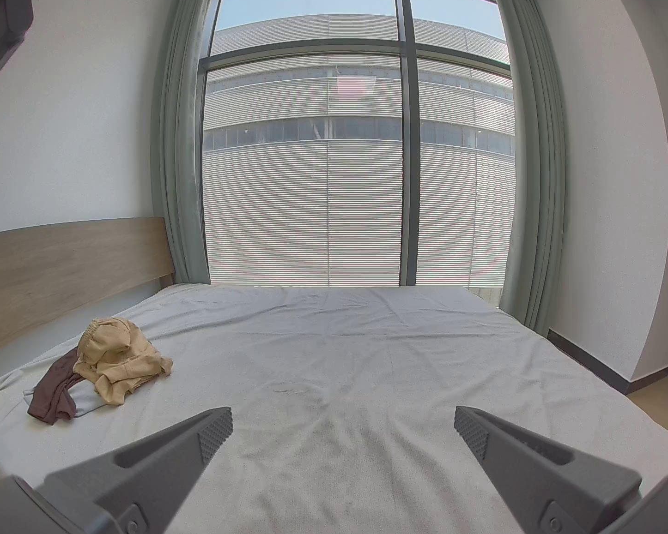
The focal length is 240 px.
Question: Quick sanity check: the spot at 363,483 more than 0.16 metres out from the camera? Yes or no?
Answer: yes

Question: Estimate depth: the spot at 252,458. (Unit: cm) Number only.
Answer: 33.3

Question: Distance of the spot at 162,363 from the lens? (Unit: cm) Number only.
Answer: 54.1

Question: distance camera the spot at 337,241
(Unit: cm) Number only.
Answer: 158.0

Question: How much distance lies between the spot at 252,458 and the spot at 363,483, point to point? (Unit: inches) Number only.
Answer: 7.8

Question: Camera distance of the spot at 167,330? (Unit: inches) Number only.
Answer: 32.2

